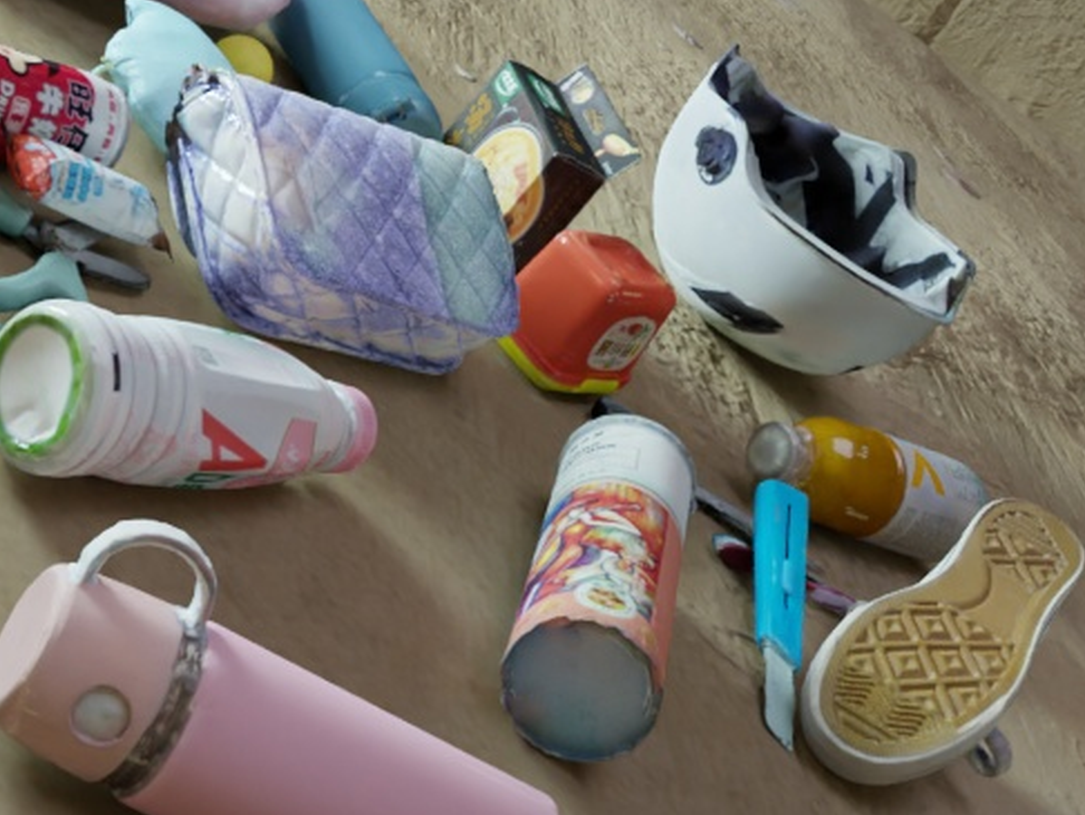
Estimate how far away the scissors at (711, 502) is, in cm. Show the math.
Edge pixels: (592, 401), (816, 587)
True span across the view ≈ 16.7 cm
Apparent span = √((816 − 592)² + (587 − 401)²) = 291 px
Focal length ≈ 2050 px
Distance from the camera = focal length × true span ÷ apparent span = 2050 × 16.7 ÷ 291 = 117.6 cm
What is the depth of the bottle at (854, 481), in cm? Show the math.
Edge pixels: (749, 444), (971, 520)
True span across the view ≈ 14.5 cm
Apparent span = √((971 − 749)² + (520 − 444)²) = 235 px
Distance from the camera = focal length × true span ÷ apparent span = 2050 × 14.5 ÷ 235 = 126.5 cm
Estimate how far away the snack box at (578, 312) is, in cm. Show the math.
Edge pixels: (628, 241), (536, 386)
True span across the view ≈ 10.0 cm
Apparent span = √((628 − 536)² + (386 − 241)²) = 172 px
Distance from the camera = focal length × true span ÷ apparent span = 2050 × 10.0 ÷ 172 = 119.2 cm
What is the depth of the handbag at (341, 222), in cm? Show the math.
Edge pixels: (166, 178), (517, 294)
True span across the view ≈ 19.1 cm
Apparent span = √((517 − 166)² + (294 − 178)²) = 370 px
Distance from the camera = focal length × true span ÷ apparent span = 2050 × 19.1 ÷ 370 = 105.8 cm
